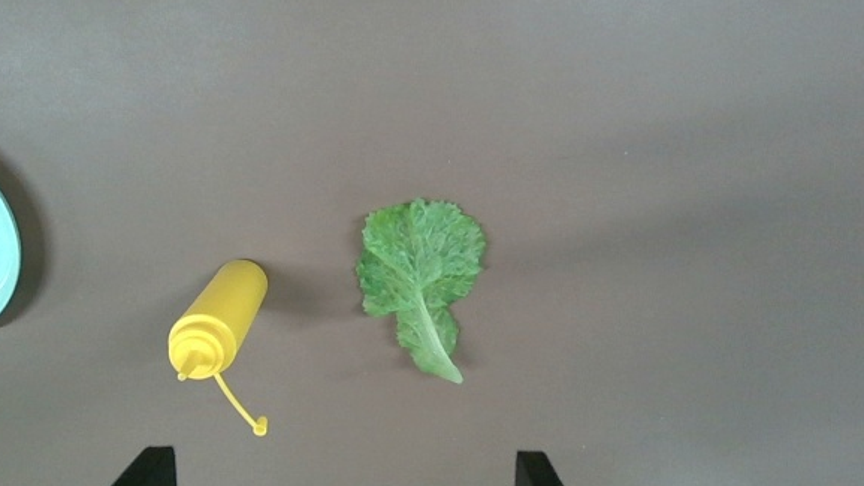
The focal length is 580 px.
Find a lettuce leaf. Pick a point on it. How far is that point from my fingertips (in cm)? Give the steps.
Where the fingertips would meet: pixel (351, 464), depth ~ 16.4 cm
Lettuce leaf: pixel (420, 266), depth ~ 51.4 cm
Ahead = object depth - fingertip depth = 51.4 - 16.4 = 35.0 cm
Right of the fingertips ~ 3.9 cm
Down from the fingertips ~ -4.8 cm
Total distance = sqrt(ahead**2 + right**2 + down**2) = sqrt(35.0**2 + 3.9**2 + (-4.8)**2) = 35.5 cm
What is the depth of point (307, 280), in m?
0.537
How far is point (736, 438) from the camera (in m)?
0.600
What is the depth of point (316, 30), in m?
0.471
